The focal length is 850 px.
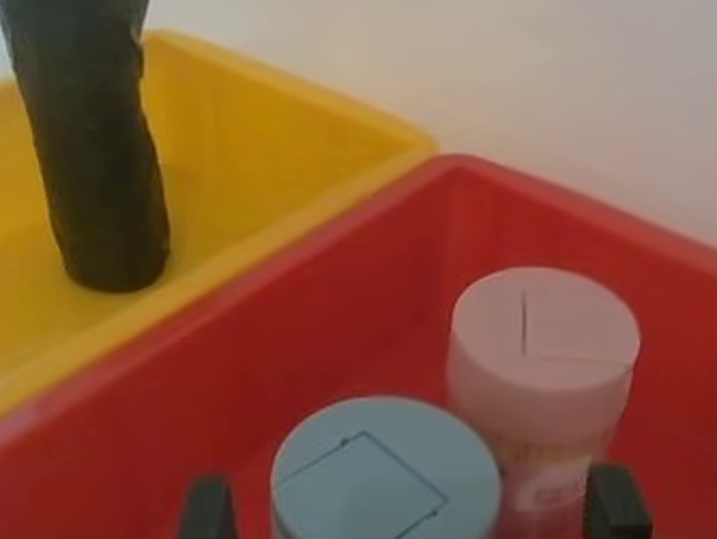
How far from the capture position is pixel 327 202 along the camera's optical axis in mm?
296

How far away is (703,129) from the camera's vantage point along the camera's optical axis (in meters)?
0.33

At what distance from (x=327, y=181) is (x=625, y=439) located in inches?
6.41

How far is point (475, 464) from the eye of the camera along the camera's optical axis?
18.3 cm

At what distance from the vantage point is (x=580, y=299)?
0.23 meters

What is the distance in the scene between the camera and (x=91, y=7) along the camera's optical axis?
0.942ft

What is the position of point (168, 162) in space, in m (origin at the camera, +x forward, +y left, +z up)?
(0.442, 0.098, 0.055)

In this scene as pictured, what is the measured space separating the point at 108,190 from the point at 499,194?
14.9 centimetres

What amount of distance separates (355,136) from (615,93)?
10.9 cm

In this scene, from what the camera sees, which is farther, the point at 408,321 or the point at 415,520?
the point at 408,321

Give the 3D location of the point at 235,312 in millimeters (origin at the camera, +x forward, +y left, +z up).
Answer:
(252, 37, -13)

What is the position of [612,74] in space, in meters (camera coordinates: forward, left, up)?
(0.348, -0.104, 0.080)

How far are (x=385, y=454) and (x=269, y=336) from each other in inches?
3.68

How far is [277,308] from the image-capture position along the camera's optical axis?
0.880ft

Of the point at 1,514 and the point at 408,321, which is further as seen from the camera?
the point at 408,321

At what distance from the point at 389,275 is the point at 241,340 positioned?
0.07m

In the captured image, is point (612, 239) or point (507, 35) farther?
point (507, 35)

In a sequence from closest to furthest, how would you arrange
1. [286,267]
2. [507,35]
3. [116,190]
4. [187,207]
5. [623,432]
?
[286,267] → [623,432] → [116,190] → [507,35] → [187,207]

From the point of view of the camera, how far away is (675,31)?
32.3cm

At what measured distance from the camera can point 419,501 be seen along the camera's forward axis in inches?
6.91

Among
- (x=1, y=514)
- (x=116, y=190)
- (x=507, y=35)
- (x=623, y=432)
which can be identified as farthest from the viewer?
(x=507, y=35)

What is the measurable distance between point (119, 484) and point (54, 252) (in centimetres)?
16.9

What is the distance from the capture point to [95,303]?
352 millimetres
